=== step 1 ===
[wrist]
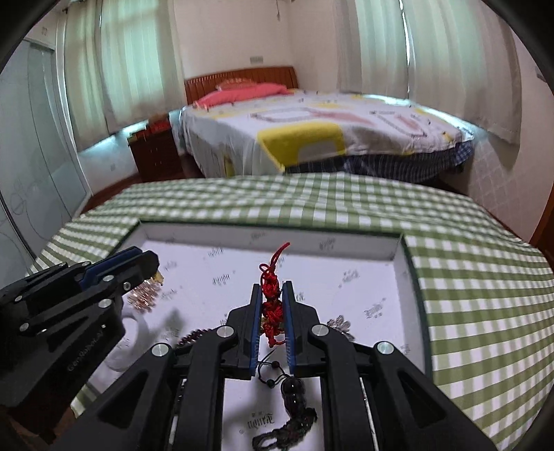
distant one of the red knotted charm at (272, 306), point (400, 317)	point (400, 317)
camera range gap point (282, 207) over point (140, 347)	13 centimeters
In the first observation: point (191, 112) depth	146 centimeters
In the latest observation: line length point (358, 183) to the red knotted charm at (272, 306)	34 centimeters
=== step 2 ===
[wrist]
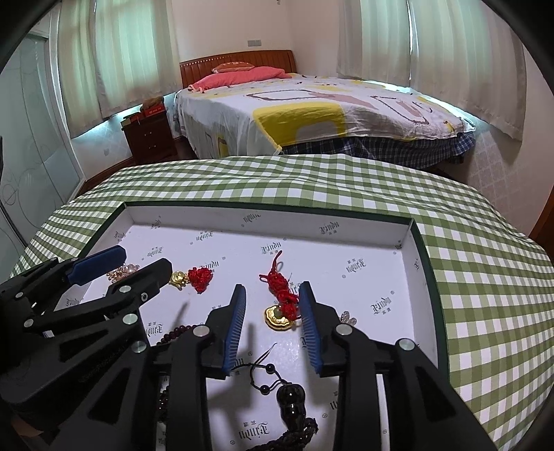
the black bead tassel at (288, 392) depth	10 centimeters
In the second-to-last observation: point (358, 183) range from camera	37 centimeters
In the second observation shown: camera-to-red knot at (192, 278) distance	17 centimeters
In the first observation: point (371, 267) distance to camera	20 centimeters
